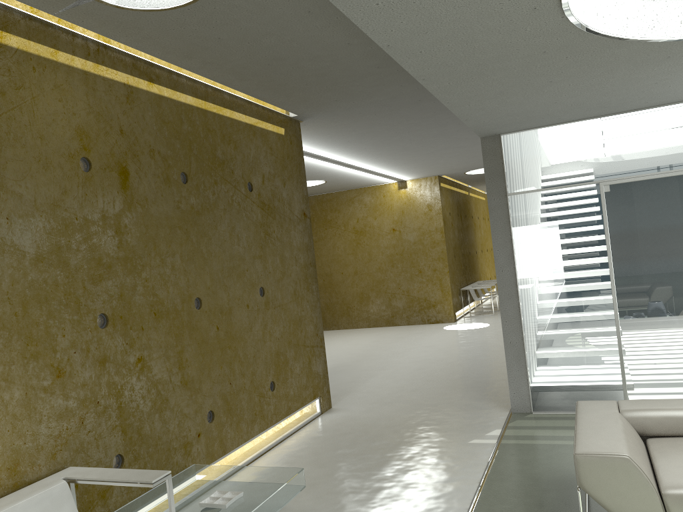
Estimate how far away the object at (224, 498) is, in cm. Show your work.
Endpoints: (199, 504), (243, 492)
Physical size ≈ 27.4 cm
Apparent size = sqrt((243 - 199)^2 + (504 - 492)^2) = 46 px
Focal length ≈ 590 px
Distance = focal length * physical size / apparent size = 590 * 27.4 / 46 = 351.4 cm
